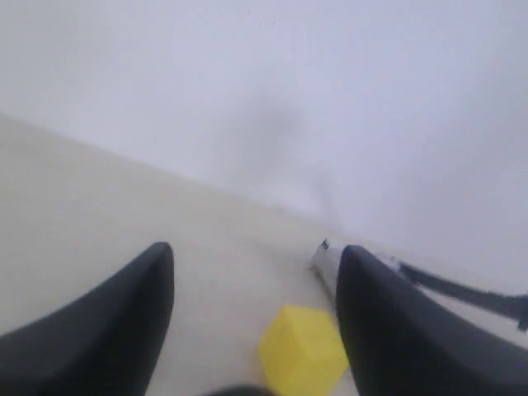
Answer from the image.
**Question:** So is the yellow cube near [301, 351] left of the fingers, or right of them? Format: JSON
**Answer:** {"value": "right"}

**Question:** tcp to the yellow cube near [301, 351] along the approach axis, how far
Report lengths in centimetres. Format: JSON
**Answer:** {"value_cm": 18.9}

